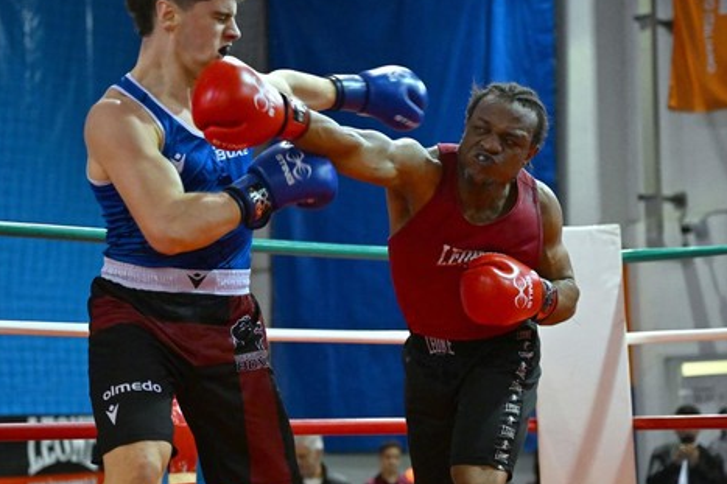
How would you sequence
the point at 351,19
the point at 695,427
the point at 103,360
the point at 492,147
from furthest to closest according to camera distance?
the point at 351,19, the point at 695,427, the point at 492,147, the point at 103,360

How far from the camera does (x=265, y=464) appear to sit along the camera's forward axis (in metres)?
2.57

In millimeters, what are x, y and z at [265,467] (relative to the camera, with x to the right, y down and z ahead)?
(-195, 449, 2570)

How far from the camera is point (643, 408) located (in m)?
8.89

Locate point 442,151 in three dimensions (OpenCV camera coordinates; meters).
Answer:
(0.19, -0.22, 3.13)

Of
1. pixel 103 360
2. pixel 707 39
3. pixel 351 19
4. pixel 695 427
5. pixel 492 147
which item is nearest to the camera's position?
pixel 103 360

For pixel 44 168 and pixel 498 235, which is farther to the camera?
pixel 44 168

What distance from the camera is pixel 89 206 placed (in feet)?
32.4

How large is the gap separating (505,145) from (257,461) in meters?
0.95

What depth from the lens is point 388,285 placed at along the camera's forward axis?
9.63 metres

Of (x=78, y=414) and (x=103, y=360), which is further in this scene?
(x=78, y=414)

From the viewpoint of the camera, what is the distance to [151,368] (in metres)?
2.41

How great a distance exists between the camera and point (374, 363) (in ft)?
31.9

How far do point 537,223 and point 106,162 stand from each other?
1153mm

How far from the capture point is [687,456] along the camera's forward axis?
7.20 metres

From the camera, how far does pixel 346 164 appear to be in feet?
9.20

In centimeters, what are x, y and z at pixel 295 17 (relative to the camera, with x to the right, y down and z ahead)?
(-56, -183, 1062)

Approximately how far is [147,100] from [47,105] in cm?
728

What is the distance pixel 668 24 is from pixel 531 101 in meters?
6.12

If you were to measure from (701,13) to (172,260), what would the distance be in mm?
6714

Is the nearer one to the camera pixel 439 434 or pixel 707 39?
pixel 439 434

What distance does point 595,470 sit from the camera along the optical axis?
3686 mm

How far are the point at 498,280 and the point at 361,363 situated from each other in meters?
7.05
